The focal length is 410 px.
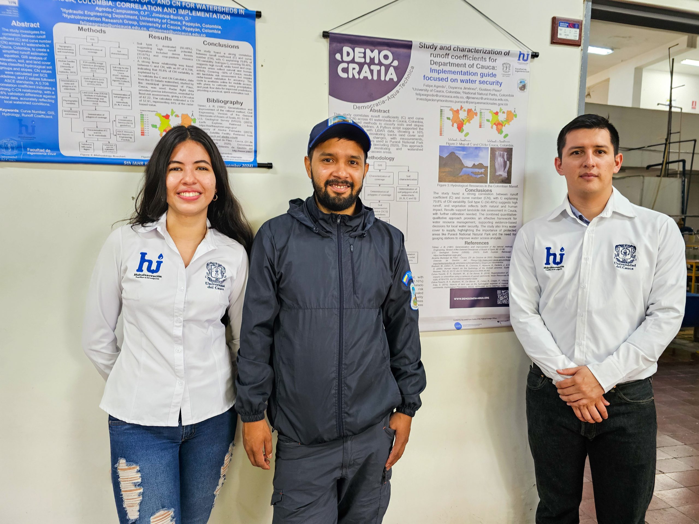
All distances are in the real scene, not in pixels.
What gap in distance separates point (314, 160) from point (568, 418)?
1.37 metres

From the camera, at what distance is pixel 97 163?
1.53 meters

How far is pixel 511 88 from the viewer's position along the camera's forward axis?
73.4 inches

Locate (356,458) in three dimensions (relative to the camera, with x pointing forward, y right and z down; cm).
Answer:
(136, 2, 65)

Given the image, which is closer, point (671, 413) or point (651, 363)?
point (651, 363)

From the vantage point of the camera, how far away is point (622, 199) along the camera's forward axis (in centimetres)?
165

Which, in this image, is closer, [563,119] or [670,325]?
[670,325]

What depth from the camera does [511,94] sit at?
187cm

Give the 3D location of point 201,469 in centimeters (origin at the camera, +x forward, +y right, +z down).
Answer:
(135, -49, 68)

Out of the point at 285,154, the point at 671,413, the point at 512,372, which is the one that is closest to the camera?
the point at 285,154

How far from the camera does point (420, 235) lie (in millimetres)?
1823

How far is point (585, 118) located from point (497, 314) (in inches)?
35.3

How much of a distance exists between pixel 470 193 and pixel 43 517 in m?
2.18

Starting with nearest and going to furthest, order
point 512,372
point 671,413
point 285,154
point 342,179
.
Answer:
point 342,179 < point 285,154 < point 512,372 < point 671,413

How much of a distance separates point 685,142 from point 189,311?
849cm

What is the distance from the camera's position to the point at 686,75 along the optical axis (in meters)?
7.65

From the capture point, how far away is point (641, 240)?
154 cm

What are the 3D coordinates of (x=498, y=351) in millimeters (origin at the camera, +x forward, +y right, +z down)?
(1969, 710, 429)

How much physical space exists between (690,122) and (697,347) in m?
4.12

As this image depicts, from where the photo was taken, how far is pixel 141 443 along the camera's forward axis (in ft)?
4.11

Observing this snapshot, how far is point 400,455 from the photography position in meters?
1.50

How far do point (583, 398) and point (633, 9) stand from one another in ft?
6.16
